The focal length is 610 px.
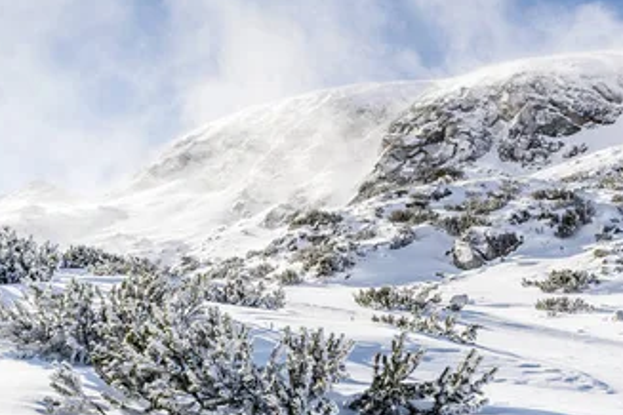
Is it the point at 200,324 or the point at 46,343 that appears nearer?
the point at 200,324

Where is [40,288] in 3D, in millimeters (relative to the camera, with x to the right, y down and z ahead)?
(-2573, 751, 6187)

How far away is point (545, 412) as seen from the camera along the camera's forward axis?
161 inches

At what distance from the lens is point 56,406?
161 inches

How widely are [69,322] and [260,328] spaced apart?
200 centimetres

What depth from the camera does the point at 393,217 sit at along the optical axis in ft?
62.6

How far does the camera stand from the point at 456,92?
4598 centimetres

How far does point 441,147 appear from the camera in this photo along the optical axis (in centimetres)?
3987

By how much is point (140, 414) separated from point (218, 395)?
628 mm

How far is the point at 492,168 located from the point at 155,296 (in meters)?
31.8

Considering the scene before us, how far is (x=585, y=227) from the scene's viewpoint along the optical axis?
15.6 m

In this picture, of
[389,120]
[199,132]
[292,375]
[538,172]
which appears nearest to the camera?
[292,375]

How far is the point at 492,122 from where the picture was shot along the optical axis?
40520mm

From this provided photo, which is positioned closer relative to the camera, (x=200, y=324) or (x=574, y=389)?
(x=200, y=324)

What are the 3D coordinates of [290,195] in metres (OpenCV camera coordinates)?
(-1.36, -0.92, 42.03)

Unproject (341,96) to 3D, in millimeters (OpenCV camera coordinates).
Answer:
(2883, -10409, 55786)

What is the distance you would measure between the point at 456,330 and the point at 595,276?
532cm

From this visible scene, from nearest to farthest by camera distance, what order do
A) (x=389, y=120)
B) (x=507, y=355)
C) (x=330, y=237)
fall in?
(x=507, y=355)
(x=330, y=237)
(x=389, y=120)

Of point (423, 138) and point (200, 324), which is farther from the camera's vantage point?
point (423, 138)

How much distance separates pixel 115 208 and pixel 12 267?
133 feet

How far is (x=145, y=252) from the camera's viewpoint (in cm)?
3125

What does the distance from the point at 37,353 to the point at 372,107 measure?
47825 millimetres

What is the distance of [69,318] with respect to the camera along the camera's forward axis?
19.1 feet
